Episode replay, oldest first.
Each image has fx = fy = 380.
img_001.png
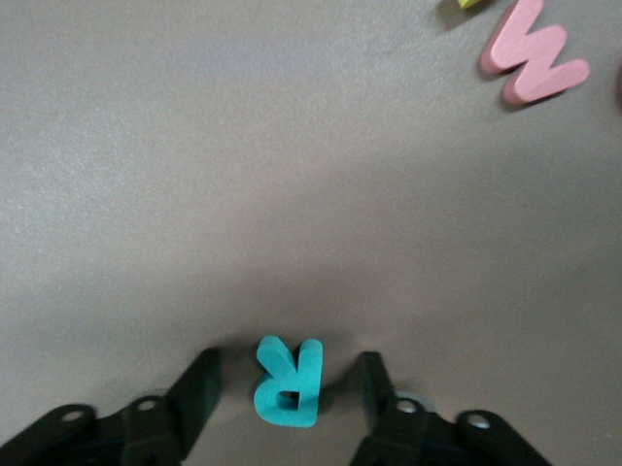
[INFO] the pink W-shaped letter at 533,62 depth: 125 millimeters
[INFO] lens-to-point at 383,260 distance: 143 millimeters
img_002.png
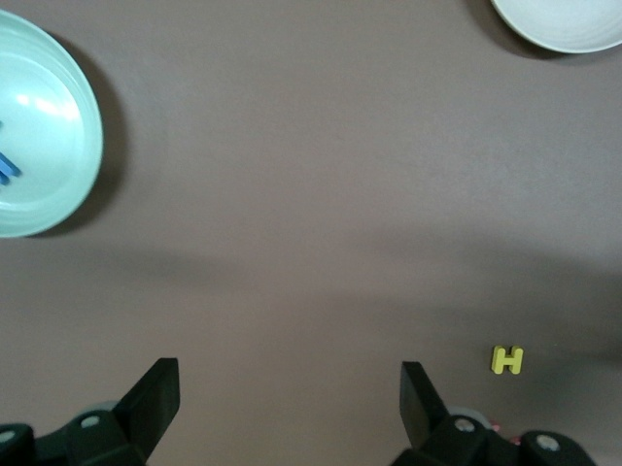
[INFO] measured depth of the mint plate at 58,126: 352 millimeters
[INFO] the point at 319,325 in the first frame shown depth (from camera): 148 millimeters
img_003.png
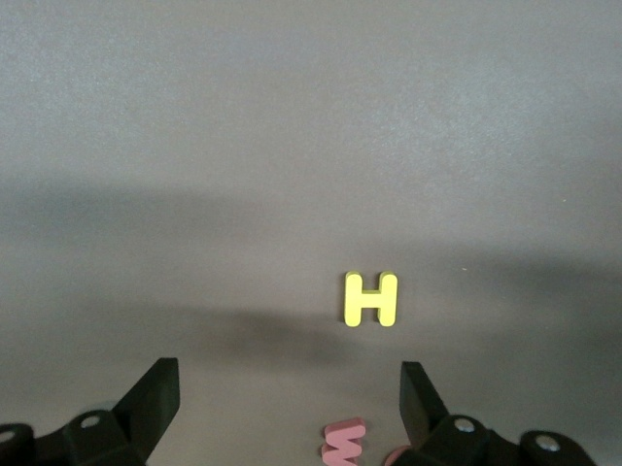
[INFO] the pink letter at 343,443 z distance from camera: 233 millimeters
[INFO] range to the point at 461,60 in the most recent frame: 202 millimeters
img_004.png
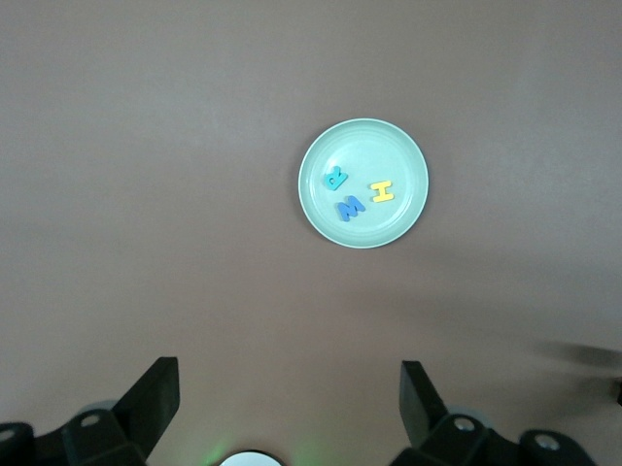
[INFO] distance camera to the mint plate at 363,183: 601 millimeters
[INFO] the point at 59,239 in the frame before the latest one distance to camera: 209 millimeters
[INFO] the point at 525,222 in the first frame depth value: 141 millimeters
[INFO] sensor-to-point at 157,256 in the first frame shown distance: 143 millimeters
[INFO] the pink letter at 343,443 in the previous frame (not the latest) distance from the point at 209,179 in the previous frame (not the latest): 180 millimeters
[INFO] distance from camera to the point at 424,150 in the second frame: 379 millimeters
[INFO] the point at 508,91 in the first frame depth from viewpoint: 131 millimeters
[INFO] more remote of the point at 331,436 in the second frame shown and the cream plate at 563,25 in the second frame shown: the point at 331,436 in the second frame shown
